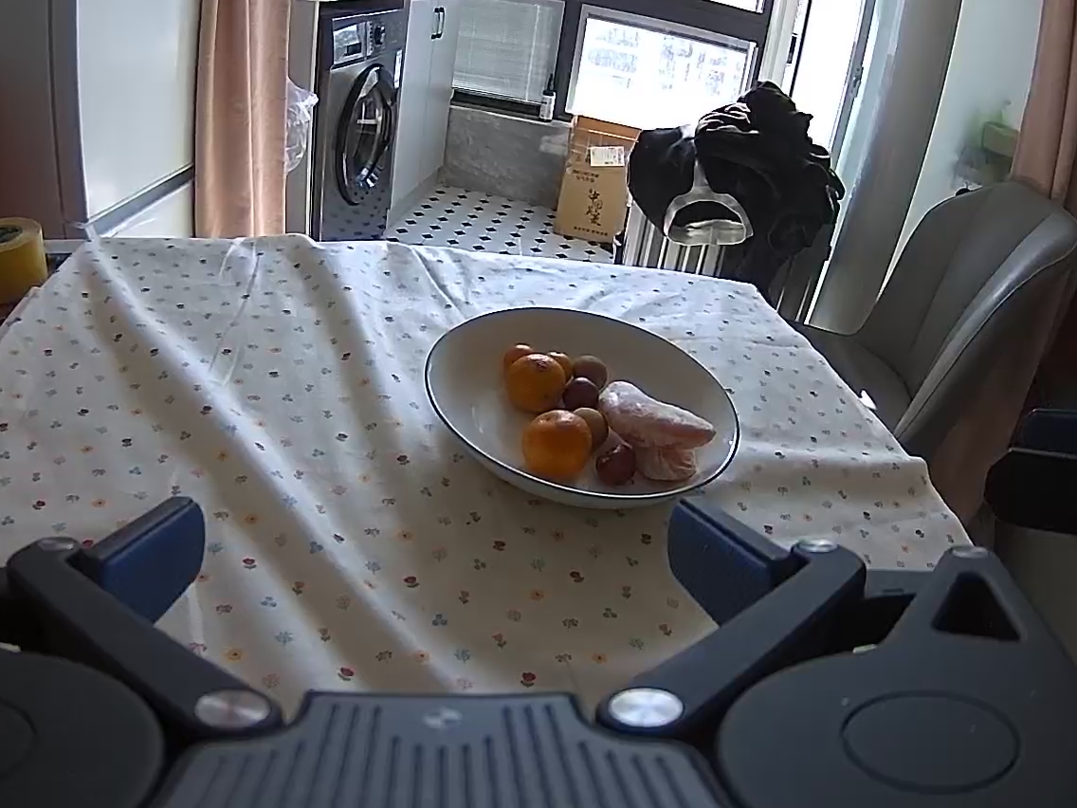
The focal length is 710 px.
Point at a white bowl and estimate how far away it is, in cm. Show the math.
Position in the image: (465, 376)
Opposite edges: (426, 368), (734, 450)
Size in the image = √((734 - 426)² + (450 - 368)²) = 319 px
Physical size ≈ 20.5 cm
Depth = focal length × physical size / size in the image = 710 × 20.5 / 319 = 45.6 cm
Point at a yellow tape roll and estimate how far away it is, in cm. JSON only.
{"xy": [1, 252], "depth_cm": 50.7}
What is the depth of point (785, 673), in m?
0.060
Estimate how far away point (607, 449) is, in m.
0.419
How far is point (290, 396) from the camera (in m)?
0.466
